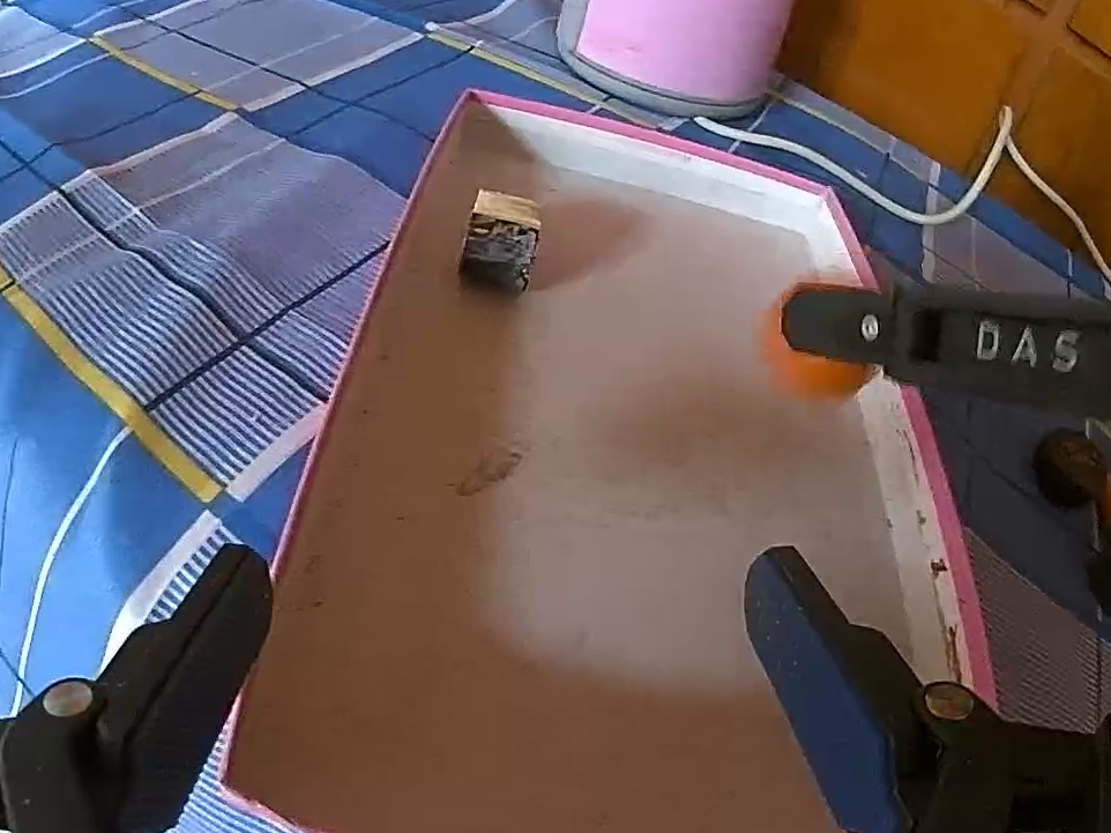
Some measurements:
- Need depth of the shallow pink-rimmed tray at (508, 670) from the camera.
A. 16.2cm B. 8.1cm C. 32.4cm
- A
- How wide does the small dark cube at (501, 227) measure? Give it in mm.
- 24mm
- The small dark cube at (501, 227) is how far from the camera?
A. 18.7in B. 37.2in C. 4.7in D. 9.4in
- D
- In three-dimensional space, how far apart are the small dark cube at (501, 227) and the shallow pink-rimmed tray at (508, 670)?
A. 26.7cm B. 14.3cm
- B
